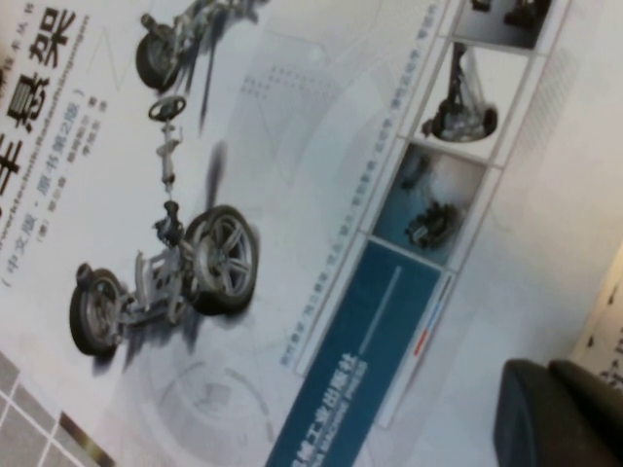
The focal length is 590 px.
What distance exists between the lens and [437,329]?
0.163 m

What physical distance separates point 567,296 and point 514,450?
0.055 m

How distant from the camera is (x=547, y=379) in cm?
10.5

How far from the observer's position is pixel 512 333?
0.151 m

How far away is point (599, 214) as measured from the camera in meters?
0.145

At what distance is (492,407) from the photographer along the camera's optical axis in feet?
0.496

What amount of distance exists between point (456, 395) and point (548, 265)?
41 millimetres

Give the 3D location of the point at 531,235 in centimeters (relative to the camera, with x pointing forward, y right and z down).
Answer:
(15.3, 5.7, -0.3)

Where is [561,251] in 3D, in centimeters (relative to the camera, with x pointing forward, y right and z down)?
(14.8, 6.3, 0.1)

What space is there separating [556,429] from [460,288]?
75 mm

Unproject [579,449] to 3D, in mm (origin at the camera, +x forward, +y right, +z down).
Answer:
(83, 38, 28)

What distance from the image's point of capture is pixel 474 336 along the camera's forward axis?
157mm

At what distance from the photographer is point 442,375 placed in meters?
0.160

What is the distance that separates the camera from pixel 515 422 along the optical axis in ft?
0.345

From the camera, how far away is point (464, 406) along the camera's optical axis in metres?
0.155

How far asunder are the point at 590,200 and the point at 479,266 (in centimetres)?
3.1

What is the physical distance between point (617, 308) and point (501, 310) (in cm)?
2.6
